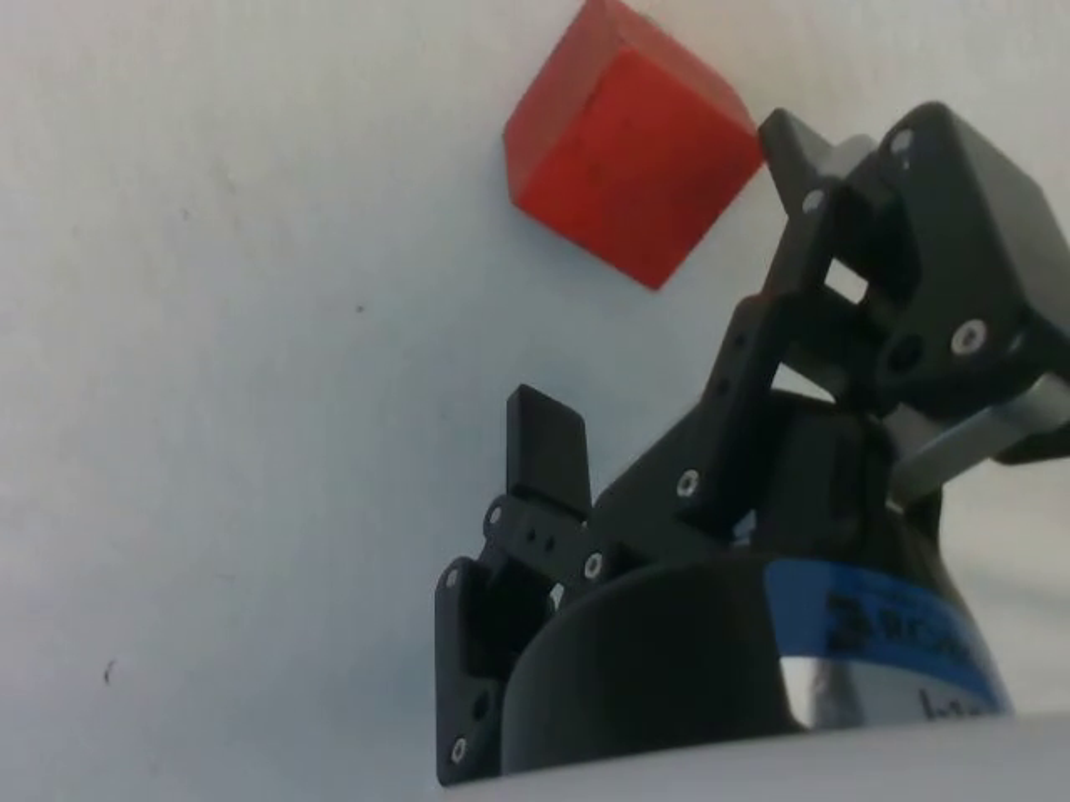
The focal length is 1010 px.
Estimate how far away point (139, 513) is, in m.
0.382
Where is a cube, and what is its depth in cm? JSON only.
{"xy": [629, 141], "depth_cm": 25.2}
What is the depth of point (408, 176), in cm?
30.8
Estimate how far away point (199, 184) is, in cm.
30.5
